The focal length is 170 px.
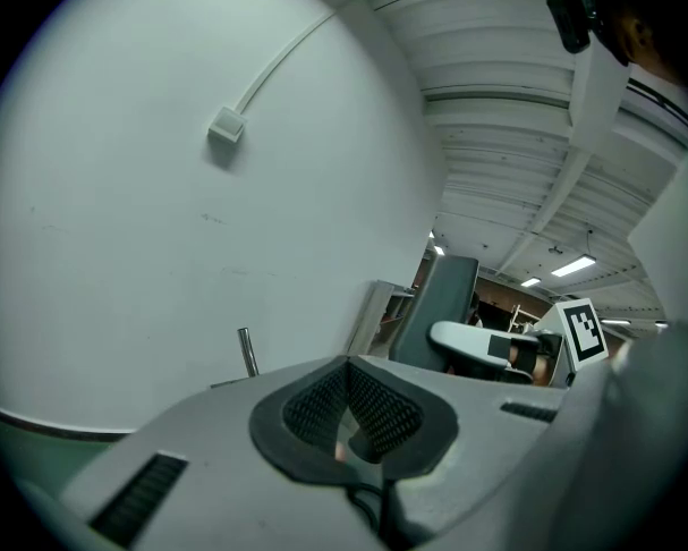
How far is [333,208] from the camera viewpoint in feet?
2.53

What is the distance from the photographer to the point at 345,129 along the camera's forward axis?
648 millimetres

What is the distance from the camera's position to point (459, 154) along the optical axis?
1.50 m

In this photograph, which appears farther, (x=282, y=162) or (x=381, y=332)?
(x=381, y=332)

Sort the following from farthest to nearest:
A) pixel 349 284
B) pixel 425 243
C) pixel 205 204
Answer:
pixel 425 243 → pixel 349 284 → pixel 205 204

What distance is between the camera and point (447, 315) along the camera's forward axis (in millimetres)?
160

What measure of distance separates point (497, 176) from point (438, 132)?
0.96 meters

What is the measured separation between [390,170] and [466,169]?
160.7 cm

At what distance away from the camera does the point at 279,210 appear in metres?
0.59

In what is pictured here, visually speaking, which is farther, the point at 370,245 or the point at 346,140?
the point at 370,245

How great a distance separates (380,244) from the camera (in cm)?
116.1

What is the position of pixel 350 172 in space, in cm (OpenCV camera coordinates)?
(3.1, -50.5, 76.8)

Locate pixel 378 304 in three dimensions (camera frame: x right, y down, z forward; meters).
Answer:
(0.233, 0.200, 1.151)

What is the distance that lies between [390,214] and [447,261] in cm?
104.9

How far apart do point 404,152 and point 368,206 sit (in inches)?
21.77

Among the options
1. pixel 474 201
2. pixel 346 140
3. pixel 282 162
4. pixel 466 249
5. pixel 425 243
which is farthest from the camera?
pixel 466 249

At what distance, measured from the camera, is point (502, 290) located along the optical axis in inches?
193.74

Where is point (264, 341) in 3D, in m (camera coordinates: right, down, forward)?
(-0.367, 0.306, 0.723)

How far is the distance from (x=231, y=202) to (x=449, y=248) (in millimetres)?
6257

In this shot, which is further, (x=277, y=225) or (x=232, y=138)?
(x=277, y=225)

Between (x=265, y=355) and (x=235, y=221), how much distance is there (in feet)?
2.03

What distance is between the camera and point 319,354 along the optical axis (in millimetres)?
1055

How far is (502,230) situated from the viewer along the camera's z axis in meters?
2.58
